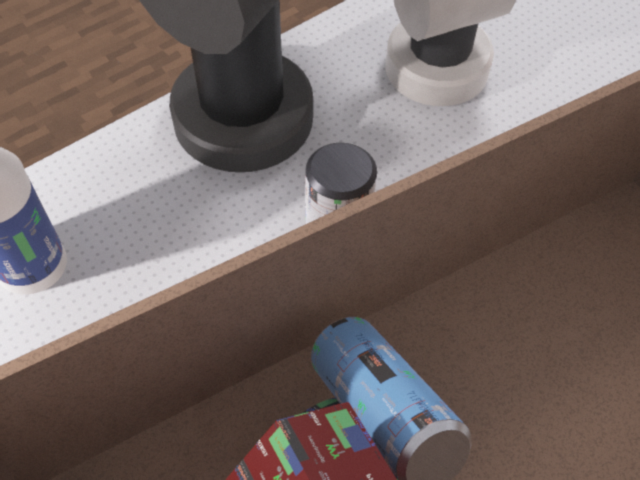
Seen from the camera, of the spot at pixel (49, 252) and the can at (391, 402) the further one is the spot at pixel (49, 252).
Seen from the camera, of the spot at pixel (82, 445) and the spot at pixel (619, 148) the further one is the spot at pixel (619, 148).
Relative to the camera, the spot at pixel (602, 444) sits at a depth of 0.60 metres.
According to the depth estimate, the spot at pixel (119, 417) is 0.56 metres from the camera.
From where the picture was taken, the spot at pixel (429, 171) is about 0.53 metres away.
